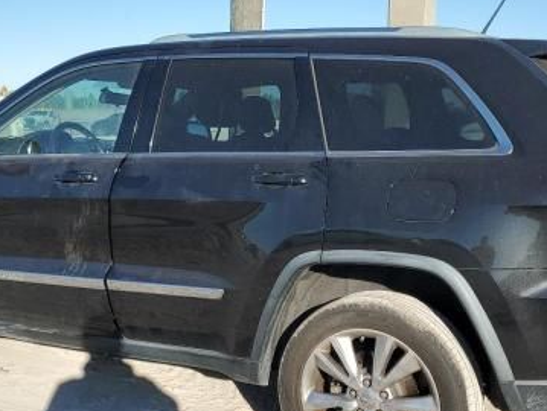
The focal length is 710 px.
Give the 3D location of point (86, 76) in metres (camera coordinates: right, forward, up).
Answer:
(-0.95, 3.59, 0.65)

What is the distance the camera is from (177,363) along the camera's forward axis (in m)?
3.23

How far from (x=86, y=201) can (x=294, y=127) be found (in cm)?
105

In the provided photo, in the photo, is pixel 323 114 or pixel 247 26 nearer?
pixel 323 114

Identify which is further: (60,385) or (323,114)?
(60,385)

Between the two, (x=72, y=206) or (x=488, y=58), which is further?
(x=72, y=206)

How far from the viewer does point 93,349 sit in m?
3.42

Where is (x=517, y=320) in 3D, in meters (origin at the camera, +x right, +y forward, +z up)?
(0.88, 2.56, -0.42)

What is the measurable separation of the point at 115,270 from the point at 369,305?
119cm

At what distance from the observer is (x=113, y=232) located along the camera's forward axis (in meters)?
3.22

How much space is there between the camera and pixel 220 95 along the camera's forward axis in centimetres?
326

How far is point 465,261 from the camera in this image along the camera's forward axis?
2.60 m

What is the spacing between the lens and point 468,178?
2.63 m

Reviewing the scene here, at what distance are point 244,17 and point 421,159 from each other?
409cm

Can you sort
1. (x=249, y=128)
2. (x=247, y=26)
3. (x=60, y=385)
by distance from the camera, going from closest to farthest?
(x=249, y=128)
(x=60, y=385)
(x=247, y=26)

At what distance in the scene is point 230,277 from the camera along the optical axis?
2.97 m

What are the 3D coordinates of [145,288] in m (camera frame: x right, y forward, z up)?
(-0.57, 3.14, -0.37)

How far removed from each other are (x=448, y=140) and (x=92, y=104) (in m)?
1.83

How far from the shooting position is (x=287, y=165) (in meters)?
2.93

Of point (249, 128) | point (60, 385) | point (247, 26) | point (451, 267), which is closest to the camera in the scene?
point (451, 267)

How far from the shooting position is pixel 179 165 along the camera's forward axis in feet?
10.3

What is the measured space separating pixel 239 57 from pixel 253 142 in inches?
17.1

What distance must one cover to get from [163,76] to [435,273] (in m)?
1.59
